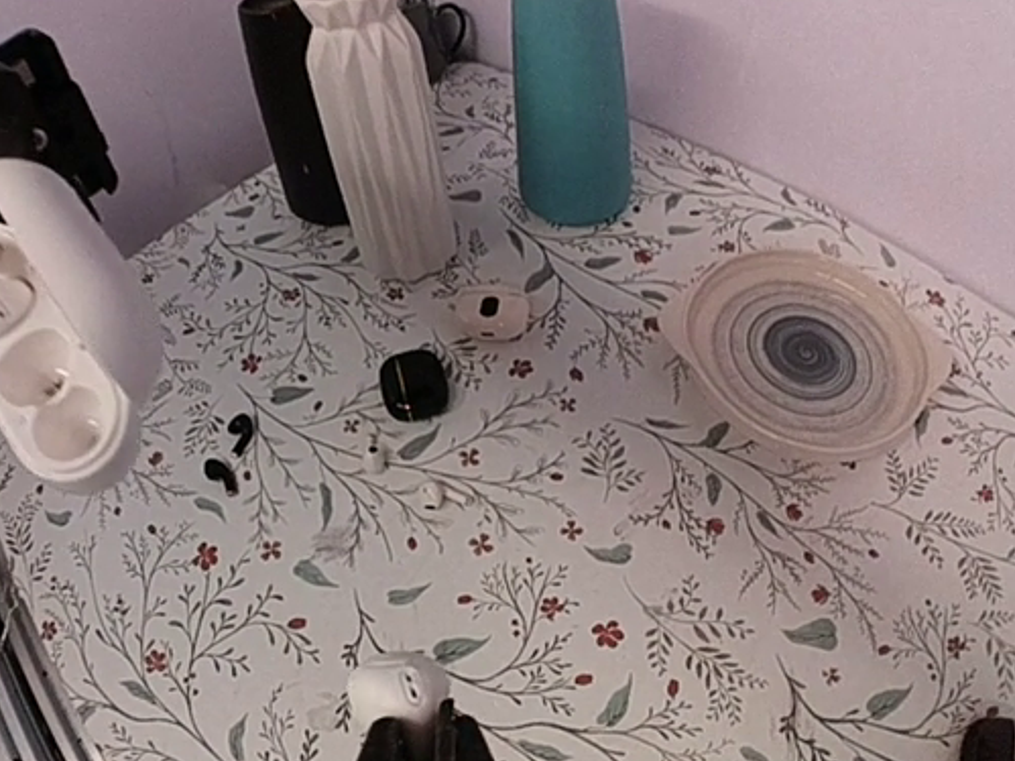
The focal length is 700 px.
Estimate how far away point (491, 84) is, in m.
0.74
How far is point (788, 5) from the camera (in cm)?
44.3
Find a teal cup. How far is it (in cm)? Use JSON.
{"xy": [568, 55], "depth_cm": 44.2}
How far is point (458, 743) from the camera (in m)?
0.08
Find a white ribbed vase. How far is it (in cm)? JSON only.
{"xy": [365, 51], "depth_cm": 40.4}
